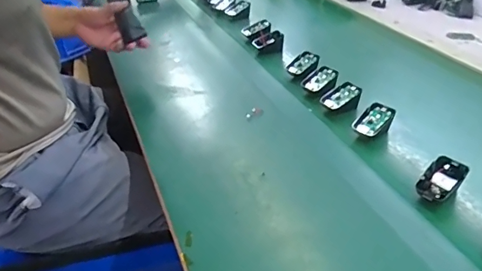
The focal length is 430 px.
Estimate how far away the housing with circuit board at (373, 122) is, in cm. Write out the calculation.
Edge pixels: (380, 103), (365, 136)
Real span ≈ 6.0 cm
Span in pixels = √((380 − 365)² + (136 − 103)²) = 36 px
Distance from the camera = focal length × real span / span in pixels = 430 × 6.0 / 36 = 71.7 cm
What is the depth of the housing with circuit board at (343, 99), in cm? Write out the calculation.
Edge pixels: (326, 108), (361, 89)
Real span ≈ 7.3 cm
Span in pixels = √((361 − 326)² + (108 − 89)²) = 40 px
Distance from the camera = focal length × real span / span in pixels = 430 × 7.3 / 40 = 78.5 cm
